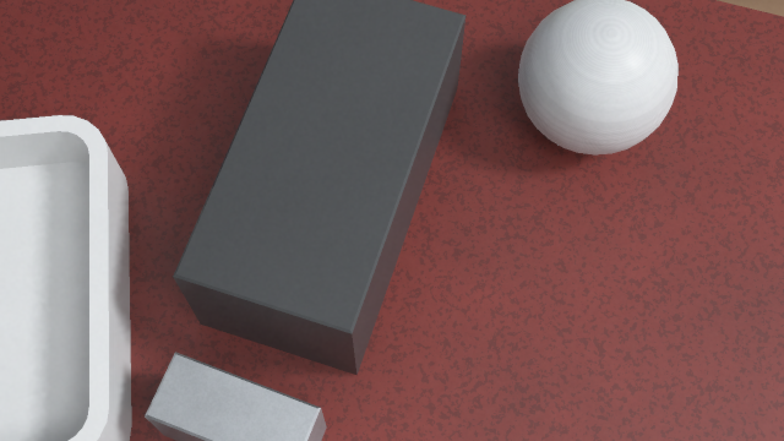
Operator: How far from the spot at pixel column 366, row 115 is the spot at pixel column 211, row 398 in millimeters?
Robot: 104
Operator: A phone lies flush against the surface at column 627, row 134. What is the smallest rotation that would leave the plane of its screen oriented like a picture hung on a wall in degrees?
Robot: 11
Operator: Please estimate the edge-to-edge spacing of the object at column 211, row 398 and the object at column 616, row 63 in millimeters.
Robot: 127
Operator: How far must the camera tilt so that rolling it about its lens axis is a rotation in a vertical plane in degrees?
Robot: 68
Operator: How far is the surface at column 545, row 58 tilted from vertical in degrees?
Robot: 40
